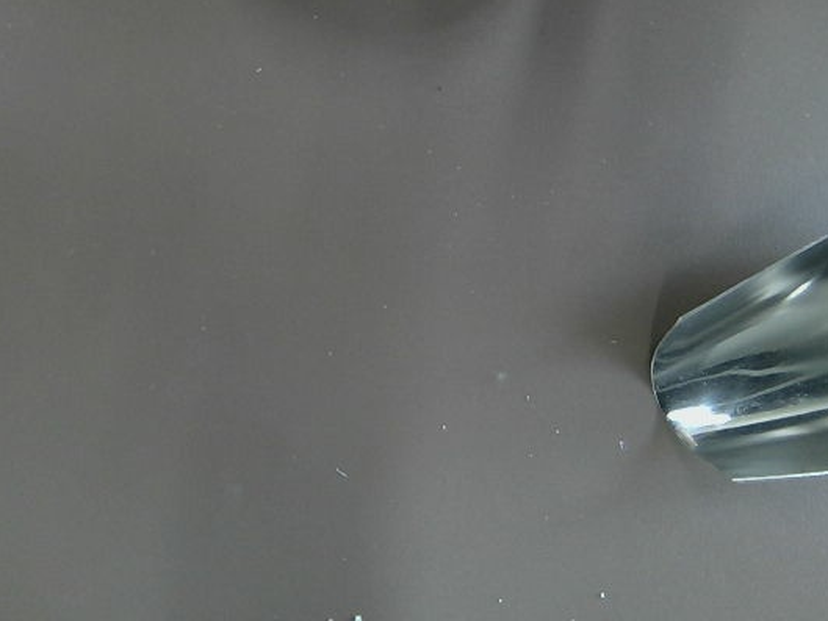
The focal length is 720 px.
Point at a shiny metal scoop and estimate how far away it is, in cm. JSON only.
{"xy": [800, 374], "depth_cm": 28.6}
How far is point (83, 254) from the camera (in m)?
0.308
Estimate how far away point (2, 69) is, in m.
0.311
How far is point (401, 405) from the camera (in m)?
0.306
